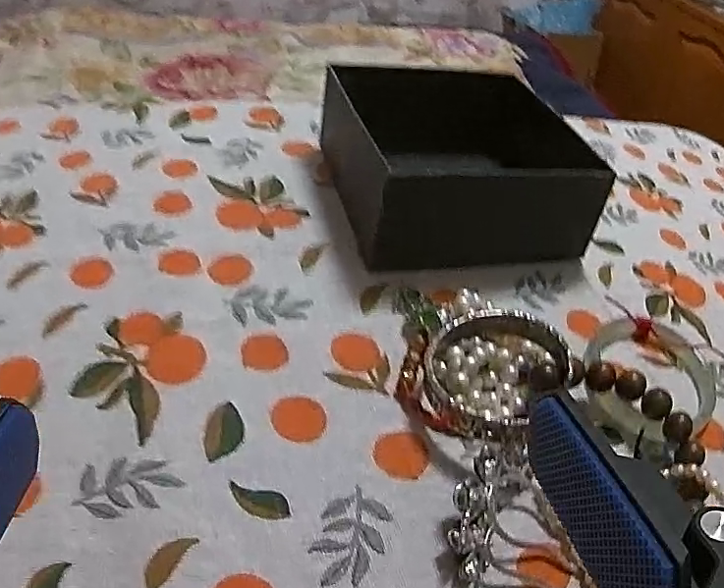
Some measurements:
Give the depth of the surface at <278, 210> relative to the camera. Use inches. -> Roughly 12.7 inches from the viewpoint.
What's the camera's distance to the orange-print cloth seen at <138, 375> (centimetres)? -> I'd say 22.6 centimetres.
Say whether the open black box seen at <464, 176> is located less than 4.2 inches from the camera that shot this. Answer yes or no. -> no
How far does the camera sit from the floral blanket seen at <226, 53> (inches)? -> The camera is 48.2 inches from the floral blanket seen at <226, 53>.
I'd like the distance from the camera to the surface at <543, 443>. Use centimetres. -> Around 11.3 centimetres.
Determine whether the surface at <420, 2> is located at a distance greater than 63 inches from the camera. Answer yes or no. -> yes
